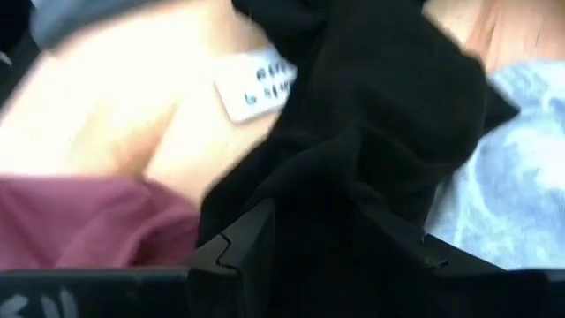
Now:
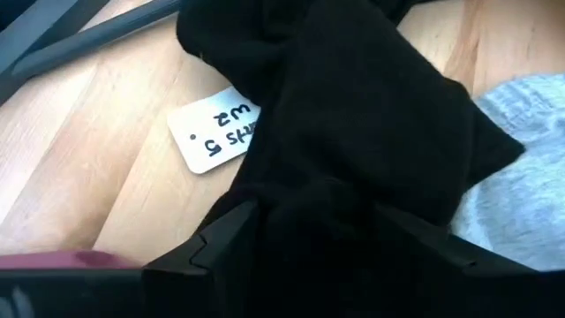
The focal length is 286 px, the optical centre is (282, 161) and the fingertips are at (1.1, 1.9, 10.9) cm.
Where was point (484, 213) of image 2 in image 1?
[481, 172]
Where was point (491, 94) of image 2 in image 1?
[499, 74]
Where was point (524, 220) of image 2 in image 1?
[514, 179]
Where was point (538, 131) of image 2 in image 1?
[534, 106]
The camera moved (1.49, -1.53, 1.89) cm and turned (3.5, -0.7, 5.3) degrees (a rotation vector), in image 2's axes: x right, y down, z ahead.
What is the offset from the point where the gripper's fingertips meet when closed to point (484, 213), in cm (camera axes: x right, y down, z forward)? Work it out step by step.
Match in image 1: (481, 172)
Lens distortion: small
With the camera's turn undone = (481, 172) rotated by (-3.5, 0.7, -5.3) degrees = (488, 171)
Parallax in y = 171 - 213 = -42 px
Pixels from centre = 171 - 161 = 10 px
Depth = (focal length * move down - pixels from centre * move ahead) / parallax = (286 * (-1.53) - 10 * 1.89) / (-42) = (-437.58 - 18.9) / (-42) = -456.48 / (-42) = 10.9 cm
Right of the camera = (x - centre x) * depth / focal length = (484 - 282) * 10.9 / 286 = 7.7 cm
Down from the camera = (y - centre y) * depth / focal length = (213 - 161) * 10.9 / 286 = 2.0 cm
From the fingertips = (right, down, depth) - fingertips = (7.7, 2.0, 10.9) - (1.1, 1.9, 10.9) = (6.6, 0.1, 0.0) cm
If I closed now, would that point be between the fingertips? no
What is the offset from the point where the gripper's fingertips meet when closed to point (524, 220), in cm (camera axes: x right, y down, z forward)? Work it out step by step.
Match in image 1: (514, 179)
Lens distortion: small
With the camera's turn undone = (514, 179) rotated by (-3.5, 0.7, -5.3) degrees = (522, 175)
Parallax in y = 175 - 220 = -45 px
Pixels from centre = 175 - 161 = 14 px
Depth = (focal length * move down - pixels from centre * move ahead) / parallax = (286 * (-1.53) - 14 * 1.89) / (-45) = (-437.58 - 26.46) / (-45) = -464.04 / (-45) = 10.3 cm
Right of the camera = (x - centre x) * depth / focal length = (524 - 282) * 10.3 / 286 = 8.7 cm
Down from the camera = (y - centre y) * depth / focal length = (220 - 161) * 10.3 / 286 = 2.1 cm
From the fingertips = (right, down, depth) - fingertips = (8.7, 2.1, 10.3) - (1.1, 1.9, 10.9) = (7.6, 0.2, -0.6) cm
If I closed now, would that point be between the fingertips? no
